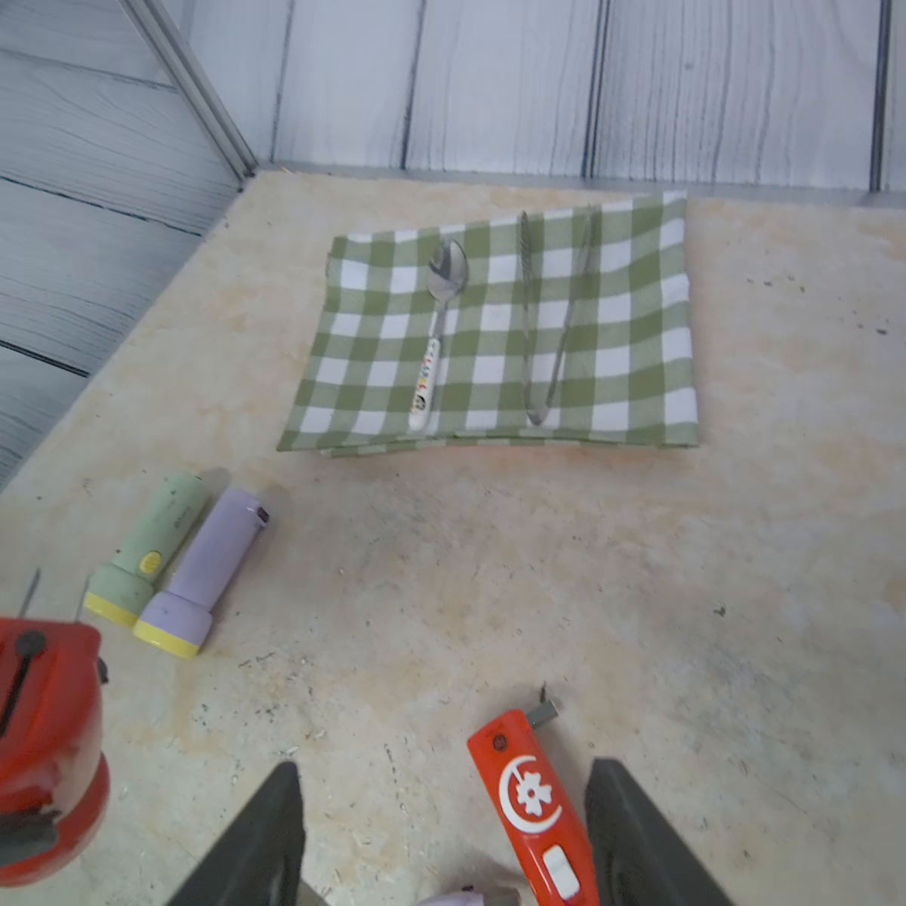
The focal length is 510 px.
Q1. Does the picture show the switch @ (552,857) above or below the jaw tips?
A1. Below

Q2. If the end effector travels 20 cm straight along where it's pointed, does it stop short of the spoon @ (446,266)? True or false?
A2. True

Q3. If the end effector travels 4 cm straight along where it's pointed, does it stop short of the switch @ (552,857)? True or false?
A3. True

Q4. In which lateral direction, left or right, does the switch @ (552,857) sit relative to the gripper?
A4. Right

